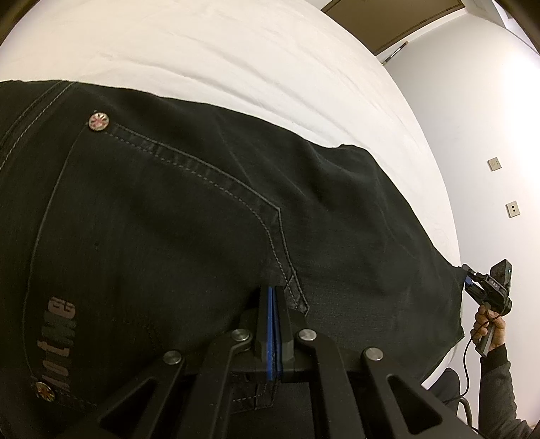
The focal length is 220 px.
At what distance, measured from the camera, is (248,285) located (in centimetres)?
11.4

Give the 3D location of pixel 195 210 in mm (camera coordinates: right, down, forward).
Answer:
(-36, -4, 101)

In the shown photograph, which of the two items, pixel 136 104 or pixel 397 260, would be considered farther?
pixel 397 260

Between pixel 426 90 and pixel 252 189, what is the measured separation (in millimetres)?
2450

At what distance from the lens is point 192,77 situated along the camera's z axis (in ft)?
0.45

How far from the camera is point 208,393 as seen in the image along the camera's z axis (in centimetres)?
4.4

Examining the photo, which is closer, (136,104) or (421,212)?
(136,104)

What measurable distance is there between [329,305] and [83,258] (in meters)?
0.15

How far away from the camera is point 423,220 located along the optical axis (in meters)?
0.31

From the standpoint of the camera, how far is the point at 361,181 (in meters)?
0.19

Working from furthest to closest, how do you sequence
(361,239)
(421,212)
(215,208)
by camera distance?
(421,212) > (361,239) > (215,208)

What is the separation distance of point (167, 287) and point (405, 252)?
24.5 centimetres

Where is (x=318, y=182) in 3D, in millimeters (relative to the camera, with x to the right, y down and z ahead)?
(38, -29, 167)

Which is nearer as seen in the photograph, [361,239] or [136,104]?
[136,104]

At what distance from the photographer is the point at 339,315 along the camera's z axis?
149mm

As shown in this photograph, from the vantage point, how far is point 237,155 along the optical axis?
13.2 centimetres

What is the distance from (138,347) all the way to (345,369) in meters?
0.08

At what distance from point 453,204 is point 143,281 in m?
1.82

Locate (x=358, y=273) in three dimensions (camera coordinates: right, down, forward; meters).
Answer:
(0.074, 0.044, 0.168)

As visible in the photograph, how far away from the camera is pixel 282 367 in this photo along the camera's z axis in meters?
0.06

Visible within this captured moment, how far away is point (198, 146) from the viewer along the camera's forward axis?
11.1 cm

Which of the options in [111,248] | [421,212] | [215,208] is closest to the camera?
[111,248]
